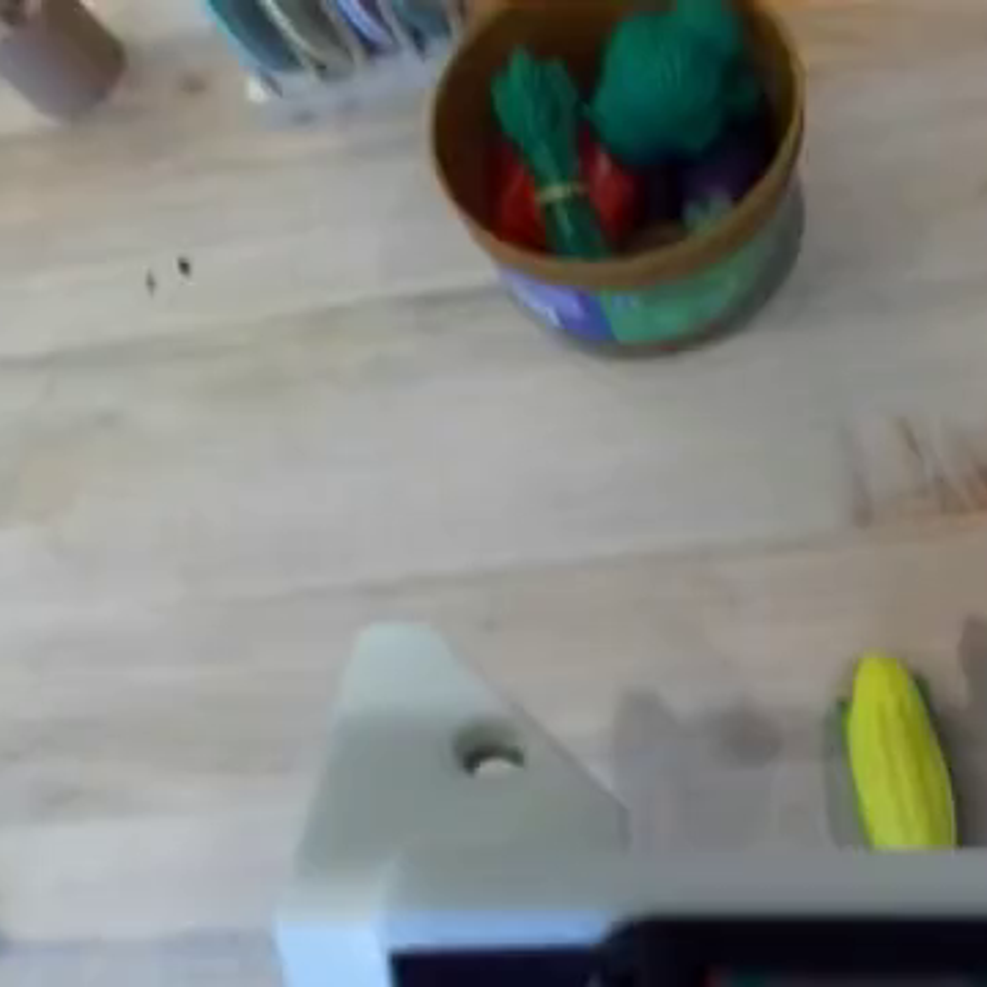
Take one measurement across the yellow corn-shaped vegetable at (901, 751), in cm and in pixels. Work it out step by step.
Actual span ≈ 3.2 cm
Endpoints: (849, 764), (940, 743)
Span in pixels = √((940 - 849)² + (764 - 743)²) = 93 px
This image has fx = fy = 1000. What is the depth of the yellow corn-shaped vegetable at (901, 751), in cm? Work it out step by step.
Depth = focal length · actual span / span in pixels = 1000 · 3.2 / 93 = 34.4 cm
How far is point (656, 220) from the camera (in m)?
0.42
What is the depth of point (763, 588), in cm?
40.2
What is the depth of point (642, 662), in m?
0.40
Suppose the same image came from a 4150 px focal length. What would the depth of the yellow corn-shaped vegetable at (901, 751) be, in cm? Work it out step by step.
Depth = focal length · actual span / span in pixels = 4150 · 3.2 / 93 = 142.8 cm
